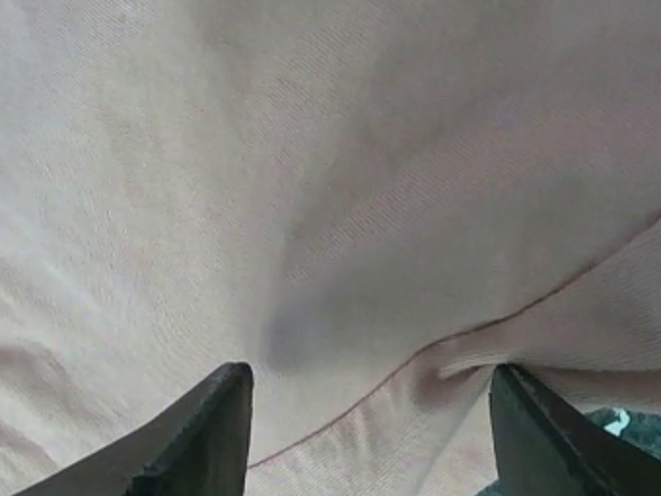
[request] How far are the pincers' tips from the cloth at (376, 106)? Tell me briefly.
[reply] The gap is 53 millimeters.
